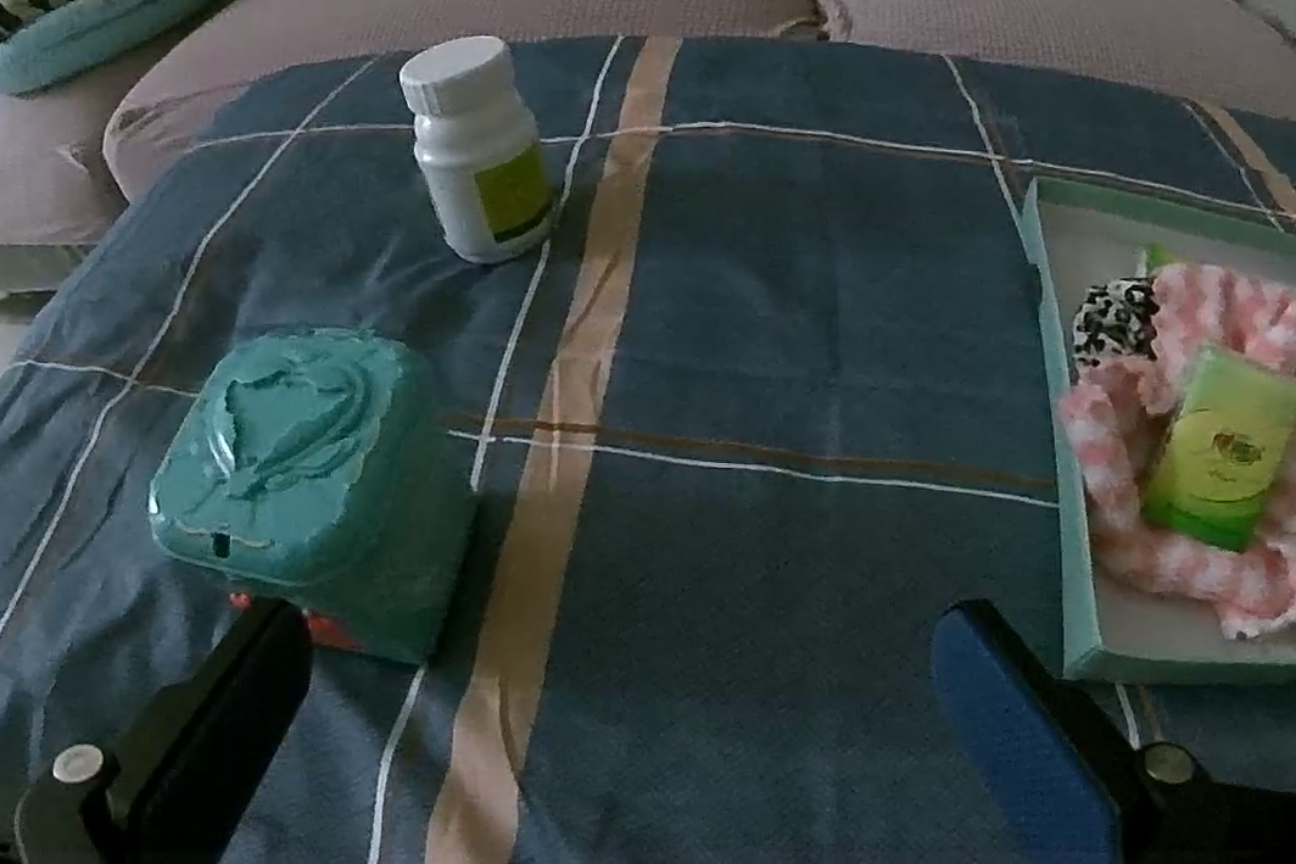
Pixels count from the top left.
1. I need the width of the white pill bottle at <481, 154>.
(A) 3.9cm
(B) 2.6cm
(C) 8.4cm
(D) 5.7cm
D
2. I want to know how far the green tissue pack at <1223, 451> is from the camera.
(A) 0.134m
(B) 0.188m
B
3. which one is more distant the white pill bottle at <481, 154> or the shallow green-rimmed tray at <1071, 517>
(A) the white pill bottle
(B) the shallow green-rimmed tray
A
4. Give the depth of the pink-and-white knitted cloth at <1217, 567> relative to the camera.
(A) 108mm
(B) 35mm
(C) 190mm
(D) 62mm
C
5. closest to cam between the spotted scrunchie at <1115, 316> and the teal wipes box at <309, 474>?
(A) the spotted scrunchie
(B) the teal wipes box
B
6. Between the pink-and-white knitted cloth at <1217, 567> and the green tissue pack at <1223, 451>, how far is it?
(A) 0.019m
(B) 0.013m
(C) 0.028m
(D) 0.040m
D
